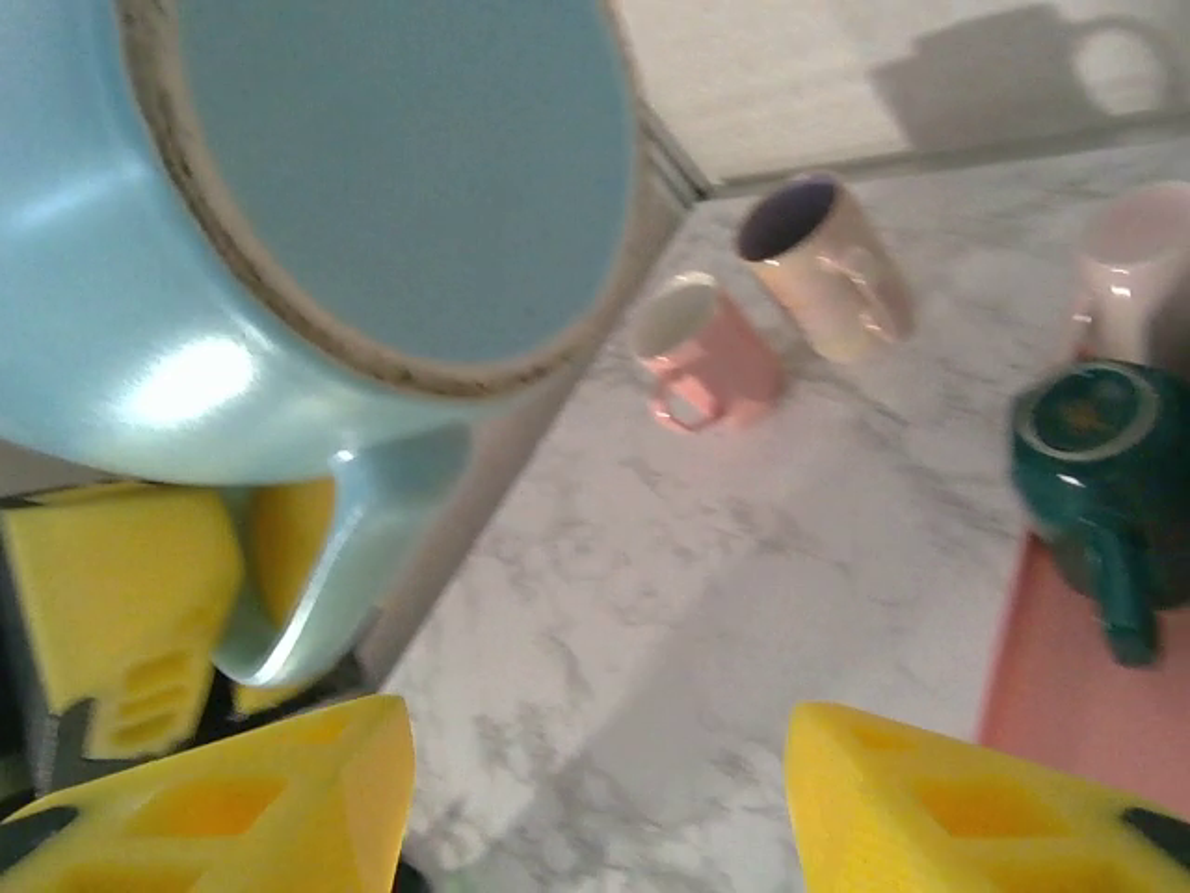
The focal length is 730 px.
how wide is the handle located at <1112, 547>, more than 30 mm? No.
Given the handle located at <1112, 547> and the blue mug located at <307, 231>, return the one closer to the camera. The blue mug.
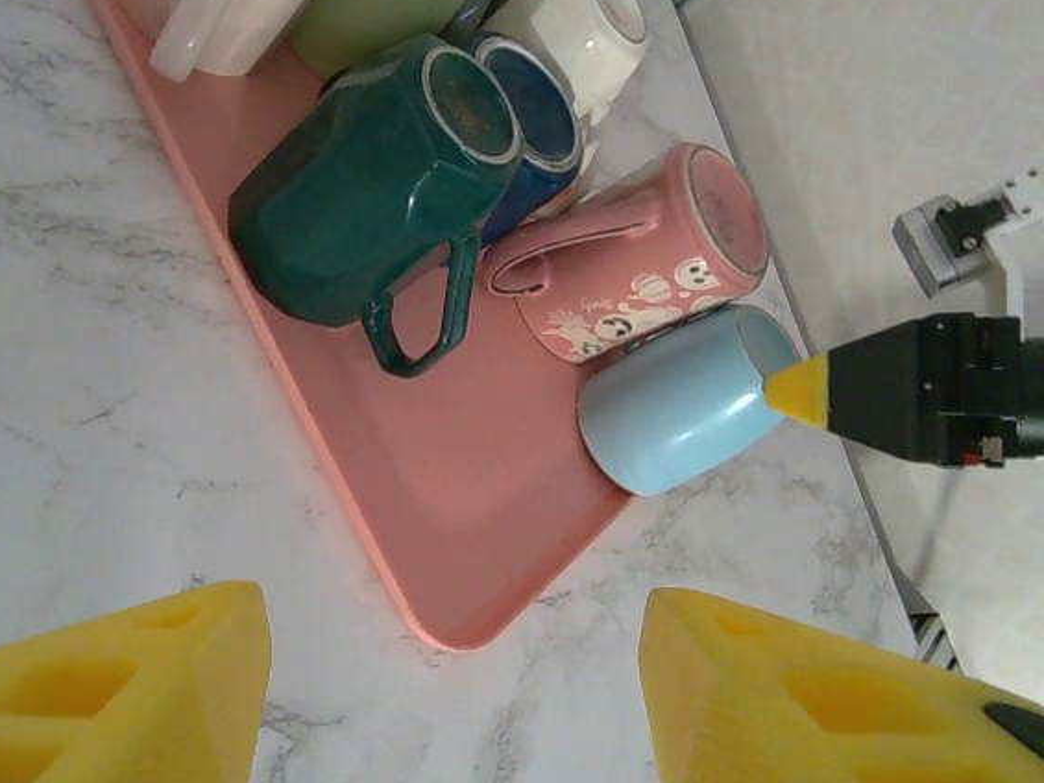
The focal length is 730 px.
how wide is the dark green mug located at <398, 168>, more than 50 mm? Yes.
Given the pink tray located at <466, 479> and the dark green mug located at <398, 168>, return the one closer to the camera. The dark green mug.
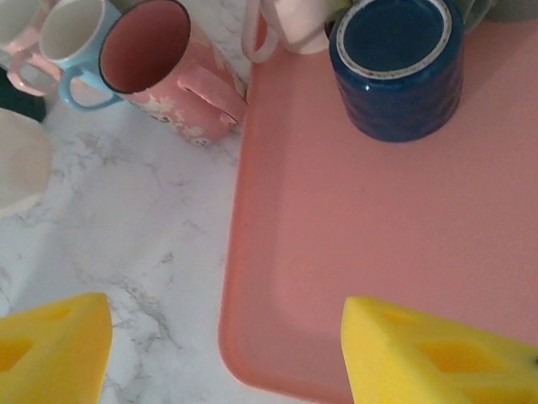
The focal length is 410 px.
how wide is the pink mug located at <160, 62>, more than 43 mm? Yes.
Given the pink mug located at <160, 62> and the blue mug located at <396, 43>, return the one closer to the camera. The blue mug.
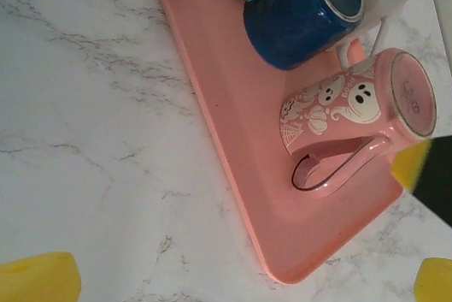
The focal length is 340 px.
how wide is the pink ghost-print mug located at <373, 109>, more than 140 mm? No.
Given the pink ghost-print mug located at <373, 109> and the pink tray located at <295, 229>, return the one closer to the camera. The pink ghost-print mug.
